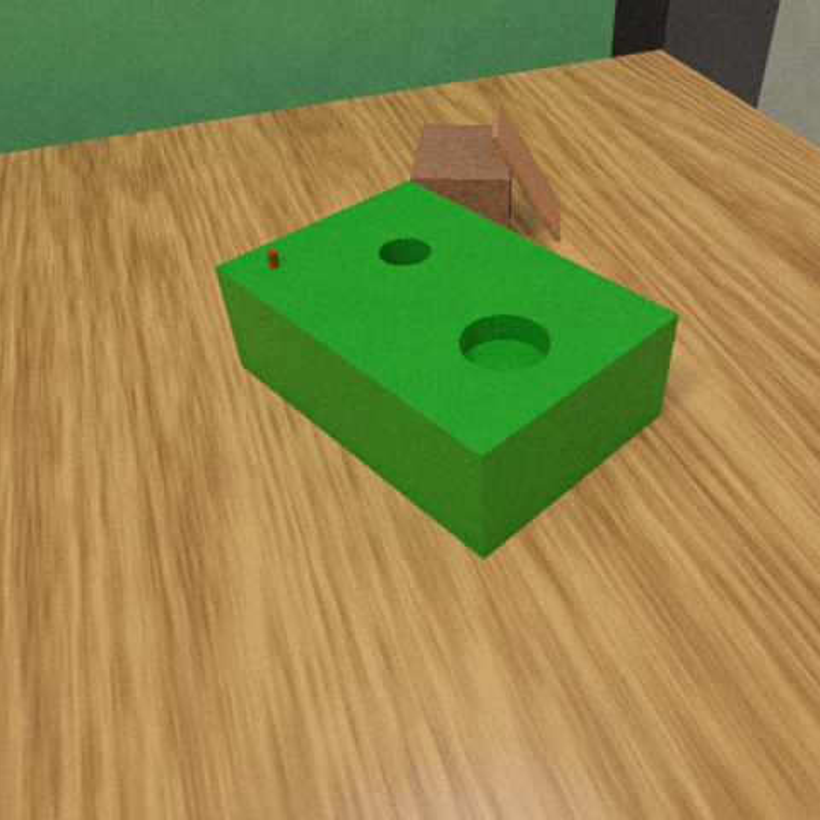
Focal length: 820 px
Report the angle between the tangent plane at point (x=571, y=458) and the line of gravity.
about 0°
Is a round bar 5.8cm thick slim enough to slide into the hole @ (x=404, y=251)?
no
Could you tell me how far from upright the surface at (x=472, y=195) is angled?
about 0°
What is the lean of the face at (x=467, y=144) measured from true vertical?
about 90°
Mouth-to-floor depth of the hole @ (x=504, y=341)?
about 1.4cm
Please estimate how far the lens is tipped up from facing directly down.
about 48°
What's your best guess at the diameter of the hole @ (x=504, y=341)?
about 4.0cm
